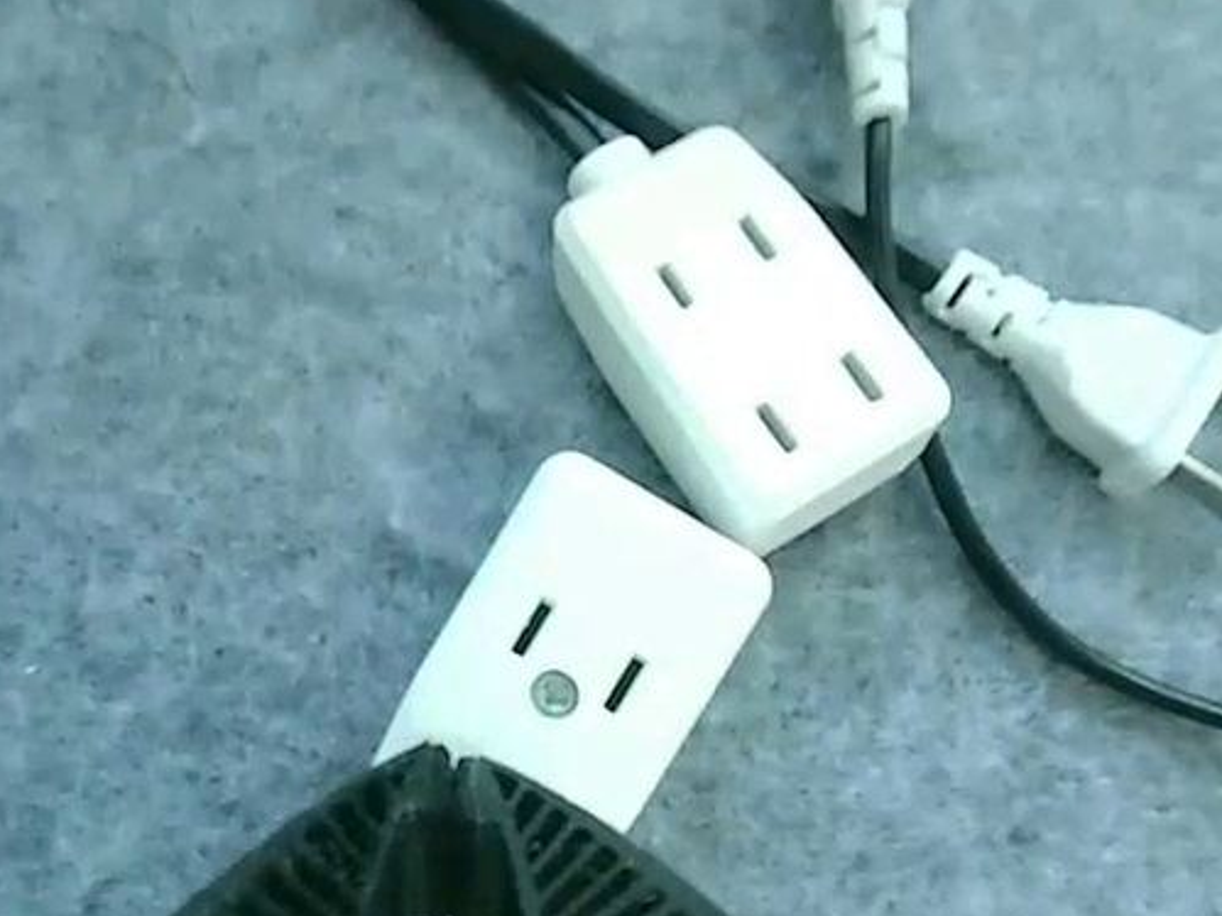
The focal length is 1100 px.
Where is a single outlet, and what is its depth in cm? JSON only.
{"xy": [581, 635], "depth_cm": 11.5}
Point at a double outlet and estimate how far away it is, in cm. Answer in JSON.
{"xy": [745, 331], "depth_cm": 12.8}
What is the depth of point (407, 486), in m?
0.140
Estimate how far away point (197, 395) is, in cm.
14.1
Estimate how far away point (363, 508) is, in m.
0.139
